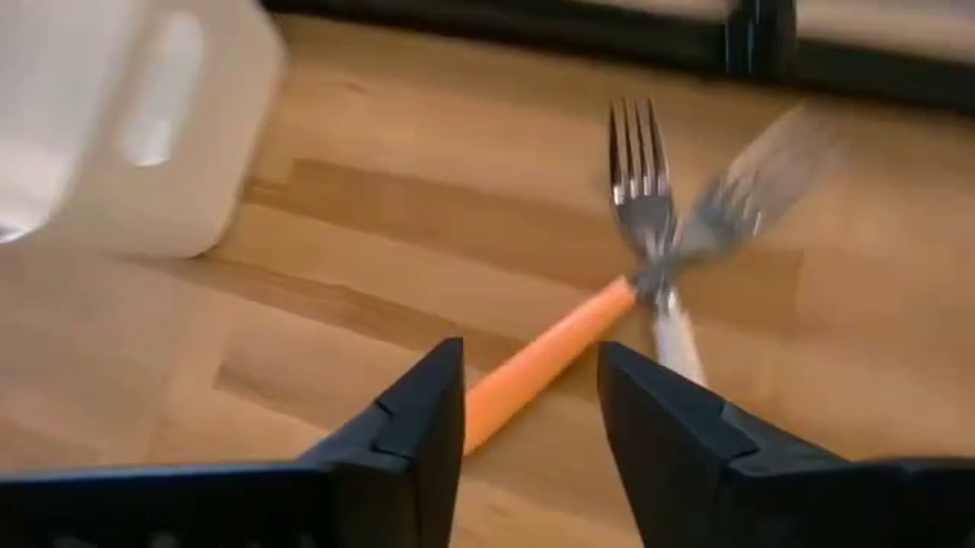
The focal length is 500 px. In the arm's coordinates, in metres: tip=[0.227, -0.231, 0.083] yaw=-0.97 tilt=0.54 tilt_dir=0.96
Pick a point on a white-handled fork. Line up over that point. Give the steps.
White-handled fork: at (678, 344)
Going straight down, the gripper lands at: (569, 352)
Error right in the picture ≈ 0.043 m
Error up in the picture ≈ 0.002 m
Picture right, in the arm's axes = (cos(yaw), sin(yaw)) = (cos(-0.97), sin(-0.97)) = (0.565, -0.825)
Picture up, in the arm's axes = (-sin(yaw), cos(yaw)) = (0.825, 0.565)
Move = error right × picture right + error up × picture up = 0.043 × (0.565, -0.825) + 0.002 × (0.825, 0.565) = (0.026, -0.034) m
Goal = tip + move = (0.227, -0.231) + (0.026, -0.034) = (0.253, -0.265) m
Distance to move = √(0.026² + (-0.034)²) = 0.043 m
Lined up before the move (within 0.02 m)? 0.043 ≥ 0.02, so no
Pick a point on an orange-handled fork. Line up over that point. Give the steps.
Orange-handled fork: at (587, 329)
Going straight down, the gripper lands at: (569, 352)
Error right in the picture ≈ 0.008 m
Error up in the picture ≈ 0.009 m
Picture right, in the arm's axes = (cos(yaw), sin(yaw)) = (cos(-0.97), sin(-0.97)) = (0.565, -0.825)
Picture up, in the arm's axes = (-sin(yaw), cos(yaw)) = (0.825, 0.565)
Move = error right × picture right + error up × picture up = 0.008 × (0.565, -0.825) + 0.009 × (0.825, 0.565) = (0.012, -0.002) m
Goal = tip + move = (0.227, -0.231) + (0.012, -0.002) = (0.239, -0.233) m
Distance to move = √(0.012² + (-0.002)²) = 0.012 m
Lined up before the move (within 0.02 m)? 0.012 < 0.02, so yes
